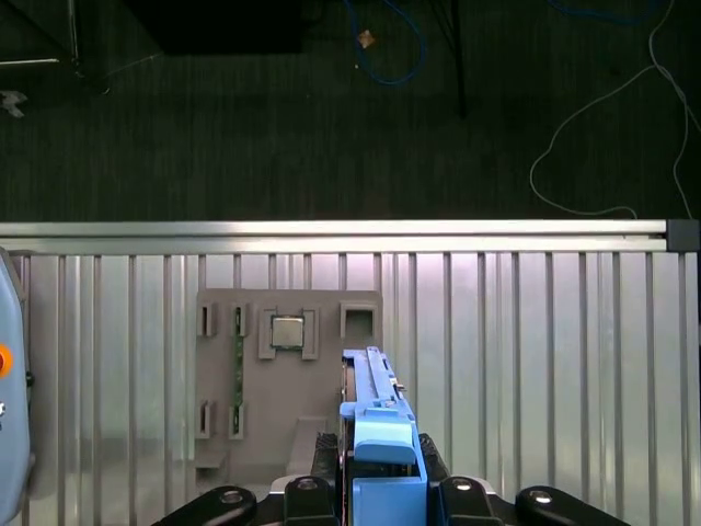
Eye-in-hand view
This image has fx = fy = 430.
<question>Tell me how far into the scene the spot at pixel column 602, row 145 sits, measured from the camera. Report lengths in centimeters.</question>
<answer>The spot at pixel column 602, row 145 sits about 134.2 cm away.</answer>
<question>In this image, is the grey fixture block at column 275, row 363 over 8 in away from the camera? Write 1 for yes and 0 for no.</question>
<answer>1</answer>
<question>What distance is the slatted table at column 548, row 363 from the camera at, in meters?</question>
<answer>The camera is 0.497 m from the slatted table at column 548, row 363.</answer>
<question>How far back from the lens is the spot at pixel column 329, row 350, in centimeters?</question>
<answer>It's about 48.1 cm away.</answer>
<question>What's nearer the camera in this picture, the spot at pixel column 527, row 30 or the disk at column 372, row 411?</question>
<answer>Looks like the disk at column 372, row 411.</answer>
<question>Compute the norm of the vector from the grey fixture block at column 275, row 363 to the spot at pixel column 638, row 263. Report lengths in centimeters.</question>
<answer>It's about 43.4 cm.</answer>
